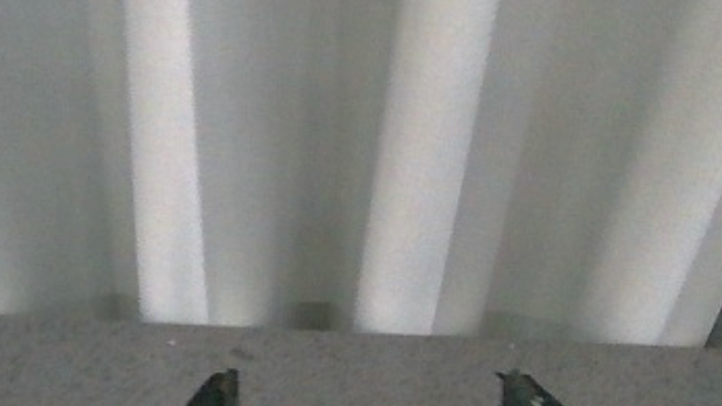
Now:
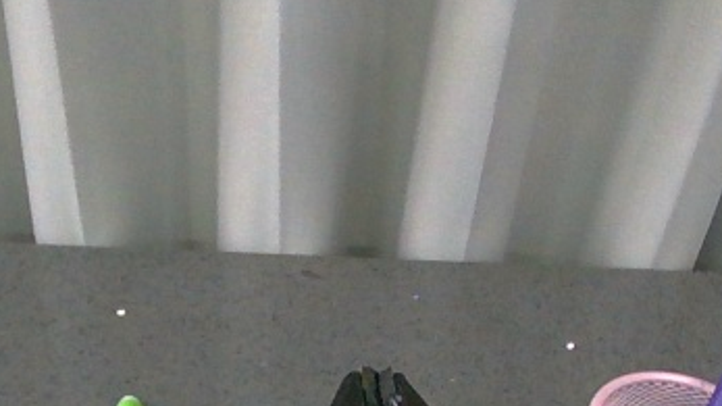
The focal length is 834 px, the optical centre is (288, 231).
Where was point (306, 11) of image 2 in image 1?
[228, 41]
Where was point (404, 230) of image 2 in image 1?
[360, 297]
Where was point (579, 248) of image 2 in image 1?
[570, 323]
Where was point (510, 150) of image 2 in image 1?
[488, 209]
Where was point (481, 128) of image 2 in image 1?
[451, 184]
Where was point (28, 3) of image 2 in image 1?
out of view
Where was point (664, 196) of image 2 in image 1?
[675, 264]
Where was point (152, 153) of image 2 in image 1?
[55, 203]
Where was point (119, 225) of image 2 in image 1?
[17, 289]
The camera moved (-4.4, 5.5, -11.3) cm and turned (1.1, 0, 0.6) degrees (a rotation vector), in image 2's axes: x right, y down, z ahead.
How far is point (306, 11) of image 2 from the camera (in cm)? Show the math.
In image 1: (228, 41)
Lens distortion: small
Corrected for the turn = (228, 41) rotated by (-1.1, 0, -0.6) degrees = (226, 58)
Shift in x = 226 - 306 = -80 px
Pixels from centre = 226 - 288 = -62 px
Depth = (focal length * move right - pixels from centre * move ahead) / shift = (834 * (-4.4) - (-62) * (-11.3)) / (-80) = (-3669.6 - 700.6) / (-80) = -4370.2 / (-80) = 54.6 cm
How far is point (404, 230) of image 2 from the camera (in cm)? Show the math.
In image 1: (360, 297)
Lens distortion: small
Corrected for the turn = (360, 297) rotated by (-1.1, 0, -0.6) degrees = (361, 312)
Shift in y = 312 - 230 = 82 px
Pixels from centre = 312 - 231 = 81 px
Depth = (focal length * move down - pixels from centre * move ahead) / shift = (834 * 5.5 - 81 * (-11.3)) / 82 = (4587 - (-915.3)) / 82 = 5502.3 / 82 = 67.1 cm
